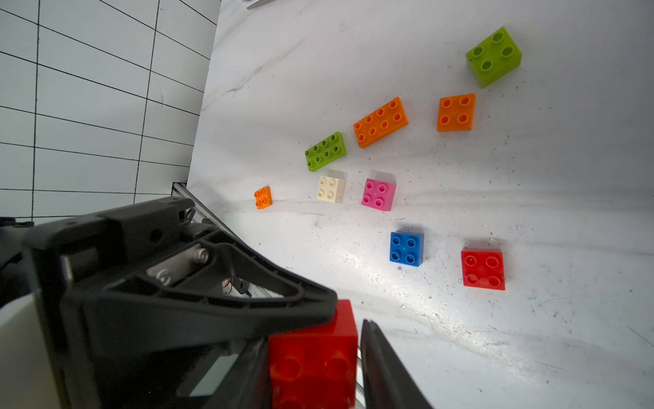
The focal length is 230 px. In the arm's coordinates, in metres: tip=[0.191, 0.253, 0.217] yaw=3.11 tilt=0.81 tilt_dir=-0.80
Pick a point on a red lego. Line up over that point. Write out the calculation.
Red lego: at (312, 354)
Spot straight below the gripper: (430, 264)
Error right in the image ≈ 0.009 m (as if seen from straight overhead; perspective puts the point's pixel left of the landing spot)
Error up in the image ≈ 0.002 m
Image right, in the arm's axes = (cos(yaw), sin(yaw)) = (cos(3.11), sin(3.11)) = (-1.000, 0.032)
Image up, in the arm's axes = (-sin(yaw), cos(yaw)) = (-0.032, -1.000)
Move = error right · image right + error up · image up = 0.009 · (-1.000, 0.032) + 0.002 · (-0.032, -1.000) = (-0.009, -0.002) m
New position = tip + move = (0.191, 0.253) + (-0.009, -0.002) = (0.182, 0.251) m
Length of the move = √((-0.009)² + (-0.002)²) = 0.009 m
Lined up before moving (within 0.02 m)? 0.009 < 0.02, so yes
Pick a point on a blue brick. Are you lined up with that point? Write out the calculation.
Blue brick: at (405, 243)
Spot straight below the gripper: (430, 264)
Error right in the image ≈ -0.022 m
Error up in the image ≈ 0.021 m
Image right, in the arm's axes = (cos(yaw), sin(yaw)) = (cos(3.11), sin(3.11)) = (-1.000, 0.032)
Image up, in the arm's axes = (-sin(yaw), cos(yaw)) = (-0.032, -1.000)
Move = error right · image right + error up · image up = -0.022 · (-1.000, 0.032) + 0.021 · (-0.032, -1.000) = (0.021, -0.022) m
New position = tip + move = (0.191, 0.253) + (0.021, -0.022) = (0.212, 0.231) m
Length of the move = √(0.021² + (-0.022)²) = 0.030 m
Lined up (within 0.02 m)? 0.030 ≥ 0.02, so no
